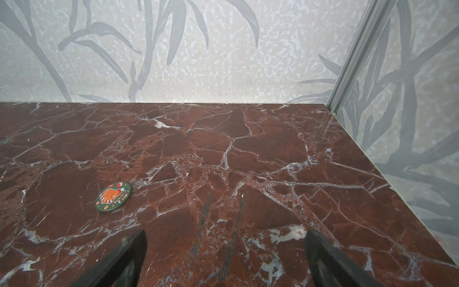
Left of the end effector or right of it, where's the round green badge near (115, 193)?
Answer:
Left
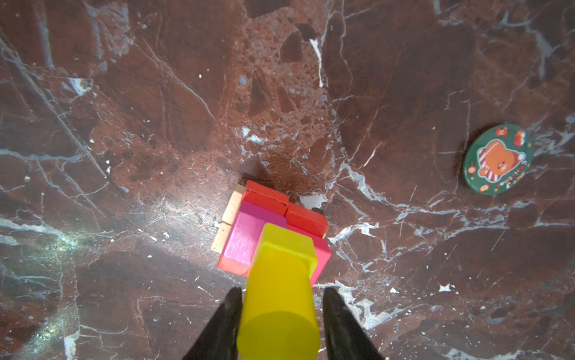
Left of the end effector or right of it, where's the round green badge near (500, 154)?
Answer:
Right
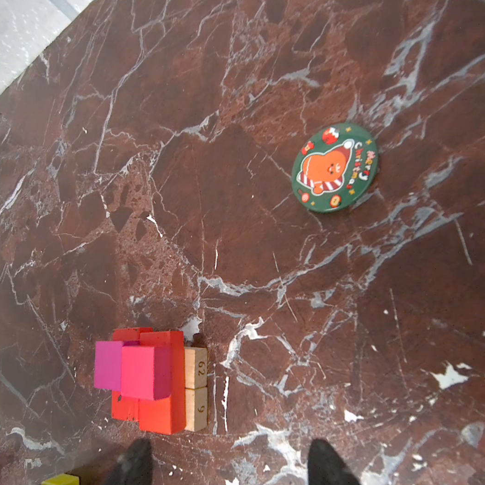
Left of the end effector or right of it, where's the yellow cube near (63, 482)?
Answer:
Left
